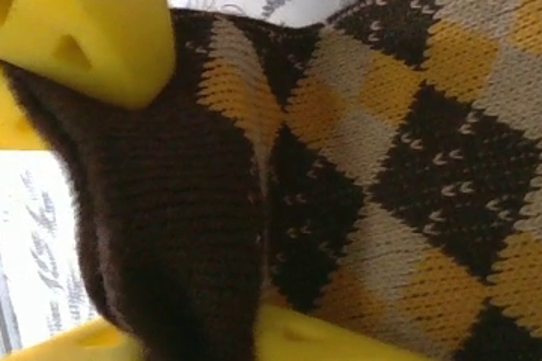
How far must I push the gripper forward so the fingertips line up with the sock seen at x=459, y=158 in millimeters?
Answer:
15
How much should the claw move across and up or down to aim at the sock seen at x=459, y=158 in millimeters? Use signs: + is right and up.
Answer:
[43, 24]
